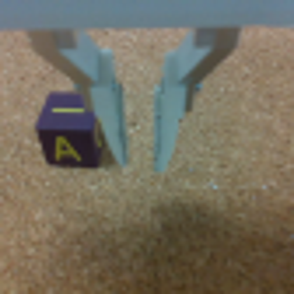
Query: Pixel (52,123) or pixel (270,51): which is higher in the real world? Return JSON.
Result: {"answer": "pixel (52,123)"}
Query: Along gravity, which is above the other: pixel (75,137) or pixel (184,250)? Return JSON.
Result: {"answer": "pixel (75,137)"}
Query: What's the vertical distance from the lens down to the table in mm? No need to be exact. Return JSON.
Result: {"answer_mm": 192}
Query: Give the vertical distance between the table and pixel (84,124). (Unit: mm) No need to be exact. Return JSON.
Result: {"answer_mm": 36}
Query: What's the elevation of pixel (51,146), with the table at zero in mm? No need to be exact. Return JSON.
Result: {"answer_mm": 20}
